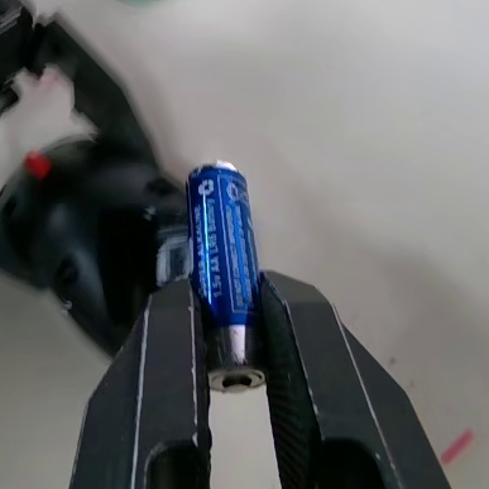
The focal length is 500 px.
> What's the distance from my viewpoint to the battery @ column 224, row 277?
Depth: 9.4 cm.
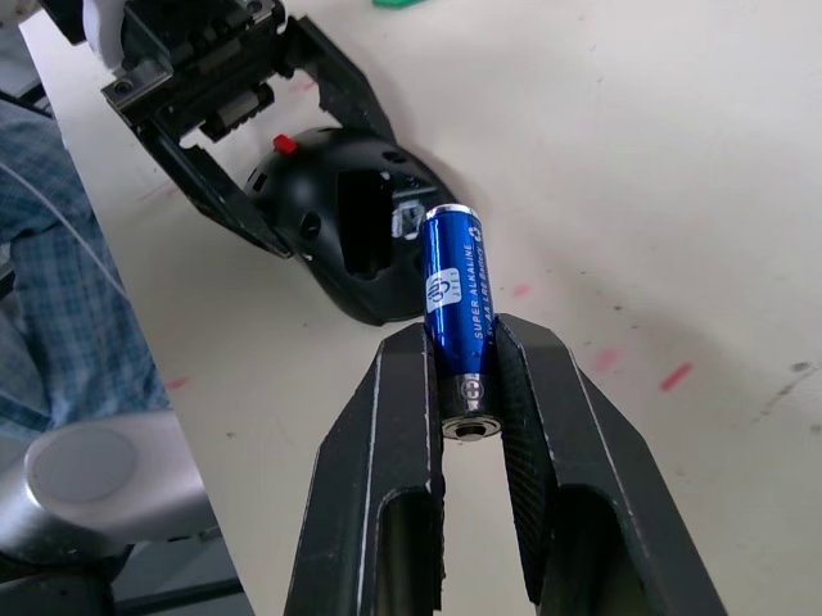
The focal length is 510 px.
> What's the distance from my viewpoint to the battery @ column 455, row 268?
Depth: 10.1 cm.
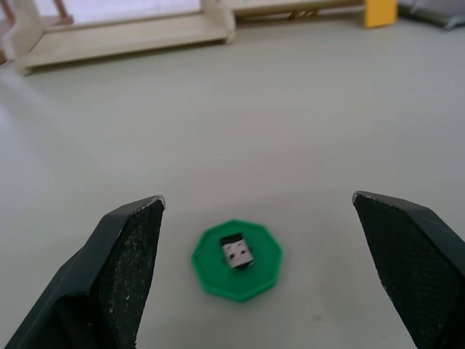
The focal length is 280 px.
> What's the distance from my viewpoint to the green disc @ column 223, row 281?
Depth: 14.9 cm.
